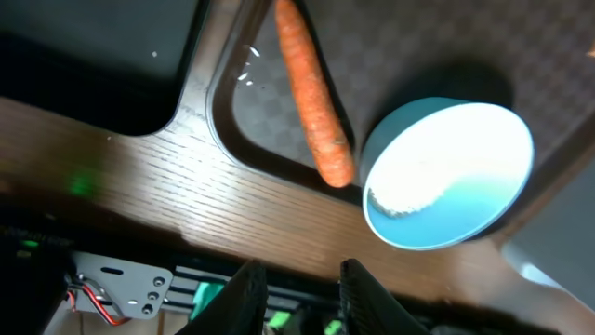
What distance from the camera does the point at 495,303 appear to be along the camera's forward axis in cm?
39.3

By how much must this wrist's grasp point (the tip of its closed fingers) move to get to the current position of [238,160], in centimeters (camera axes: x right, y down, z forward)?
(-4.2, -3.9, 11.5)

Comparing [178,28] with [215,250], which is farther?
[215,250]

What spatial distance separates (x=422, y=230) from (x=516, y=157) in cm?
8.9

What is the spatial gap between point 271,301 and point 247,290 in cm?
24.9

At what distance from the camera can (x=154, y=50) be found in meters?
0.180

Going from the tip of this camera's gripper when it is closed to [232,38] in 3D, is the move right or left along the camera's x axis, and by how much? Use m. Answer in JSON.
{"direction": "left", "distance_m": 0.037}

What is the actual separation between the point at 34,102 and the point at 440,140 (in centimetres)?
25.6

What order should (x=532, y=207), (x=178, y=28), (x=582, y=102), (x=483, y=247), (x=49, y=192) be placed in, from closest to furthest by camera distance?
(x=178, y=28), (x=49, y=192), (x=582, y=102), (x=532, y=207), (x=483, y=247)

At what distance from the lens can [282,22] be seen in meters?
0.169

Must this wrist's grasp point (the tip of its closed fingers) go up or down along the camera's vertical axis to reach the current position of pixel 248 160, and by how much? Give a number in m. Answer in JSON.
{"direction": "up", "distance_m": 0.039}

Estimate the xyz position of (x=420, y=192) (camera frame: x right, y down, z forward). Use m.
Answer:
(0.100, 0.020, 0.249)

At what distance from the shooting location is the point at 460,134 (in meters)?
0.226

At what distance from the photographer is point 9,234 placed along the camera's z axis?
0.681 ft

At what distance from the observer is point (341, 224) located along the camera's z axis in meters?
0.279

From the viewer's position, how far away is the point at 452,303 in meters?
0.377

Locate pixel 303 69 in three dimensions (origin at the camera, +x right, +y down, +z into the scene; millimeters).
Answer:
(2, -58, 178)

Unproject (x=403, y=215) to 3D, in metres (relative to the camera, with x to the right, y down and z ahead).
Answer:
(0.087, 0.040, 0.254)

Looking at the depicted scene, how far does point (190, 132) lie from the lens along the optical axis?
212 mm

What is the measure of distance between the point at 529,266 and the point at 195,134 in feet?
1.121

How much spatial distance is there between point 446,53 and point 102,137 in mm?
243

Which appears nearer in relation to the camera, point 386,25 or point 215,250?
point 386,25

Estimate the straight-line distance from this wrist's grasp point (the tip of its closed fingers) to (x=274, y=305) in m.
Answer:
0.233

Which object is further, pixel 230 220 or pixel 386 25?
pixel 230 220

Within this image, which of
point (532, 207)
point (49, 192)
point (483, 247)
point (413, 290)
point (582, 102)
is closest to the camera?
point (49, 192)

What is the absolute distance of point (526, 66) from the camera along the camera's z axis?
219mm

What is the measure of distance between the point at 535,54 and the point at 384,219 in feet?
0.534
